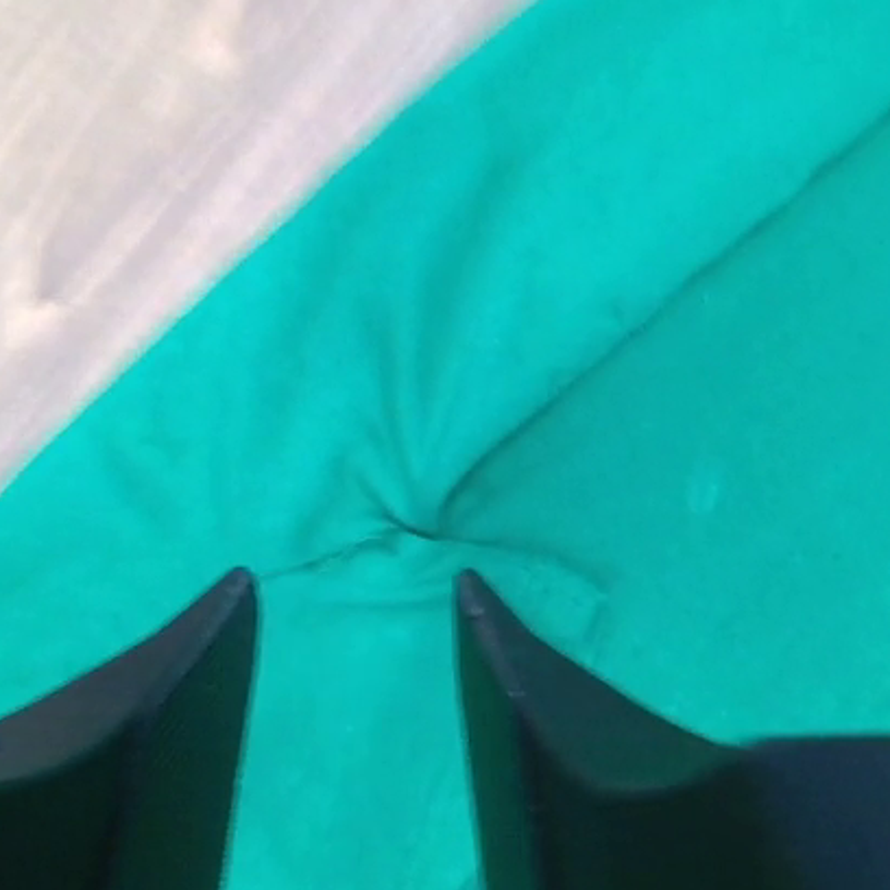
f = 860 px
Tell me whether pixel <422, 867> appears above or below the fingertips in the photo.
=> Below.
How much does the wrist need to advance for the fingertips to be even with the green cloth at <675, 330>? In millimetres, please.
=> 124 mm.
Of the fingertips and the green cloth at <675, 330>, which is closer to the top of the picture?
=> The green cloth at <675, 330>.
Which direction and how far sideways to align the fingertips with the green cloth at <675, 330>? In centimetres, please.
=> Right: 9.5 cm.
